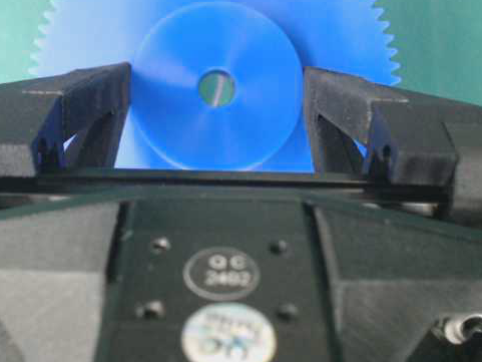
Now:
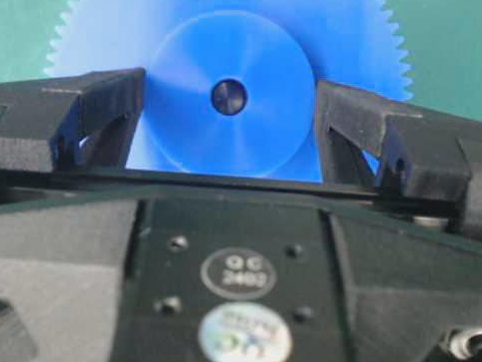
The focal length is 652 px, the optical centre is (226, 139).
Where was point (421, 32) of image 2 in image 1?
hidden
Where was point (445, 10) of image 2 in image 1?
hidden
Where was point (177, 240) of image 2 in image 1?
moved
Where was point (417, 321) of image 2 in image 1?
moved
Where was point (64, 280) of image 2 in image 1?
moved
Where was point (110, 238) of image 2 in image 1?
moved
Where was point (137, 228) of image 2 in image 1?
on the gripper
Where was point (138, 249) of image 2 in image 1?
on the gripper
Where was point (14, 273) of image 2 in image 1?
moved
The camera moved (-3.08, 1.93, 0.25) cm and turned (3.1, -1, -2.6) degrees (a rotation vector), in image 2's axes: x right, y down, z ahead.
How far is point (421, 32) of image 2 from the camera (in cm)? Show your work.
In image 1: hidden, so can't triangulate
Depth ≈ 30.4 cm
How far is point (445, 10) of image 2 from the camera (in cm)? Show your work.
In image 1: hidden, so can't triangulate
Depth ≈ 30.4 cm
